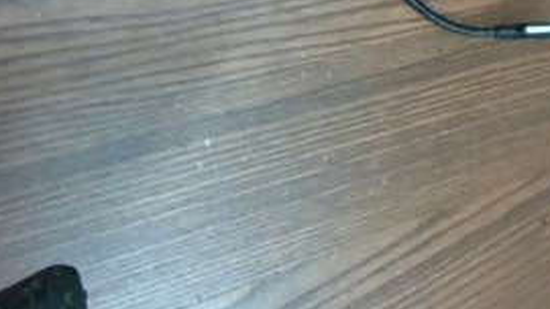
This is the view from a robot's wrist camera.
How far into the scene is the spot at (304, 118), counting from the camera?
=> ~33 centimeters.
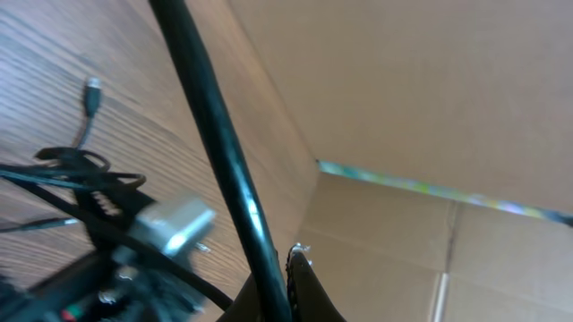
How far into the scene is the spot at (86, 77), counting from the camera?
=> ~34 centimeters.
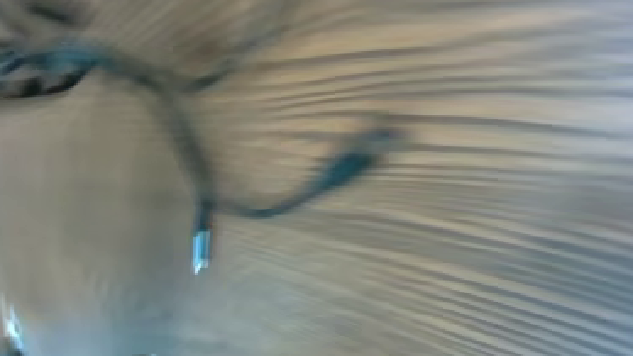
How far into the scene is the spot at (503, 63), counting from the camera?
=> ~16 centimeters.
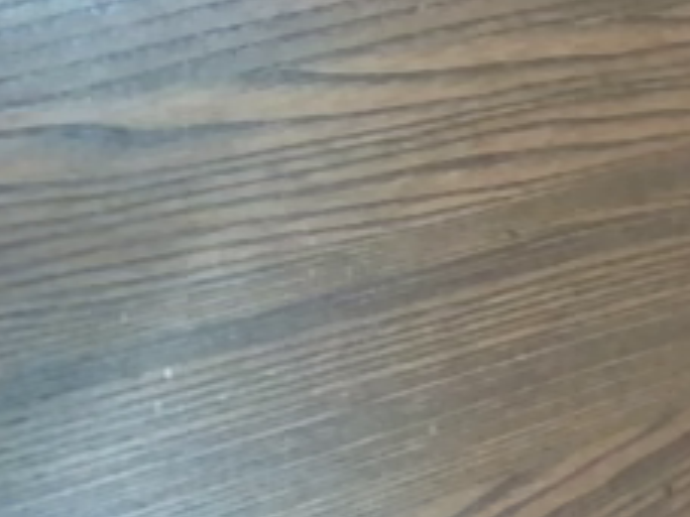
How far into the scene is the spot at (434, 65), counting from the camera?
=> ~32 centimeters.
